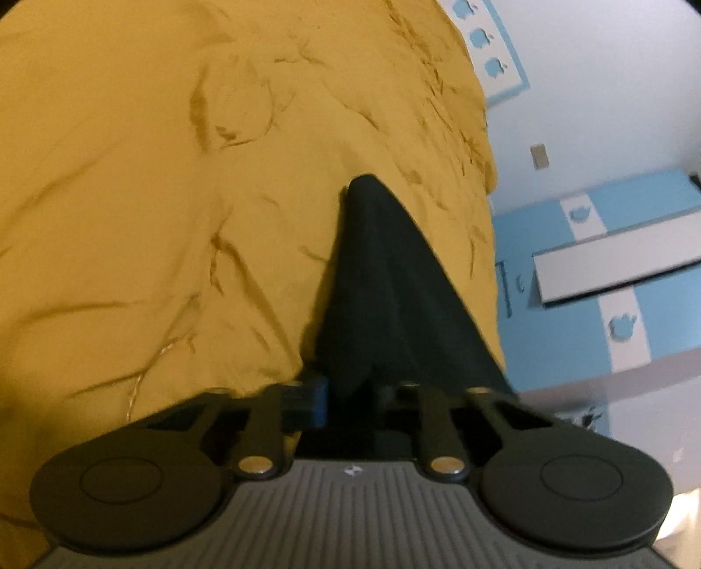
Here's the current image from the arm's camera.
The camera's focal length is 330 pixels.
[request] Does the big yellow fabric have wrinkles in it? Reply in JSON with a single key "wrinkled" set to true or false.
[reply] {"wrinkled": true}
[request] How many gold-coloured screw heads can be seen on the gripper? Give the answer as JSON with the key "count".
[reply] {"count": 2}
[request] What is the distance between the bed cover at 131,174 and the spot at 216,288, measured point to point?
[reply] 5.7 cm
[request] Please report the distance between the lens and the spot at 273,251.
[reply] 15.4 cm
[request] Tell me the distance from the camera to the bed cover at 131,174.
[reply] 9.5 cm
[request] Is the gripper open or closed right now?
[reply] Mostly closed
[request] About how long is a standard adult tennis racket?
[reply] A standard adult tennis racket is about 69 centimetres (27 inches) long.
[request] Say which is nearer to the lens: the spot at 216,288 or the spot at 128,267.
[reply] the spot at 128,267
